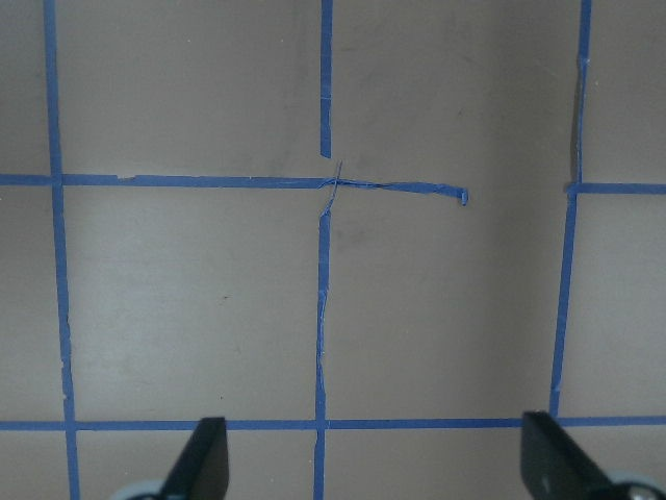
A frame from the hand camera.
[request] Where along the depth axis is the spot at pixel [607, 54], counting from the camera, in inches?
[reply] 17.6 inches, roughly.
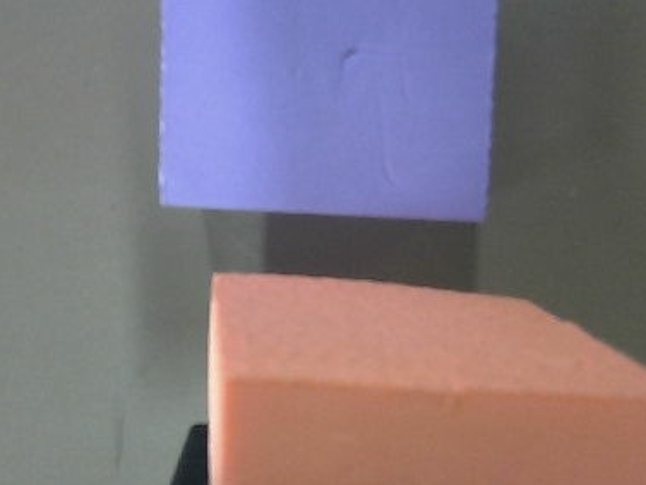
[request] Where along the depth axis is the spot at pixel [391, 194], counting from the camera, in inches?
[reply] 5.8 inches, roughly.
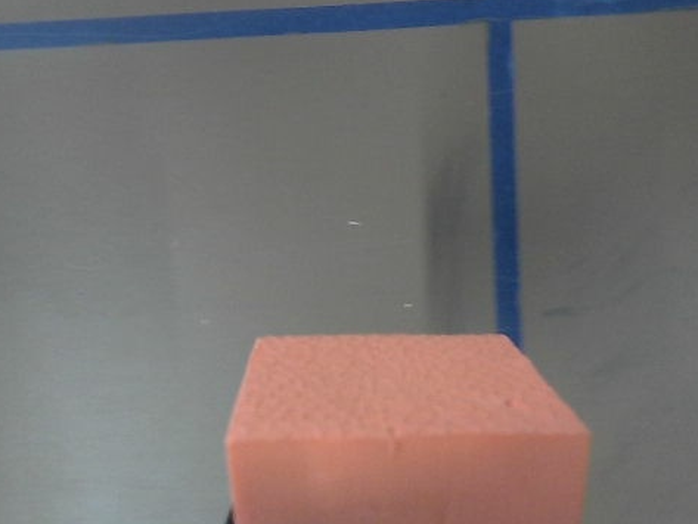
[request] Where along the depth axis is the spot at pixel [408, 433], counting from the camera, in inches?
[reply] 4.3 inches, roughly.
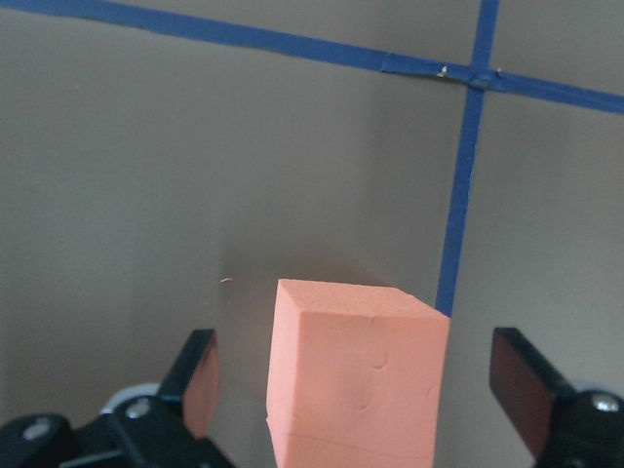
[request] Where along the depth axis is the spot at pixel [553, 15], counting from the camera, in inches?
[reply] 9.1 inches, roughly.
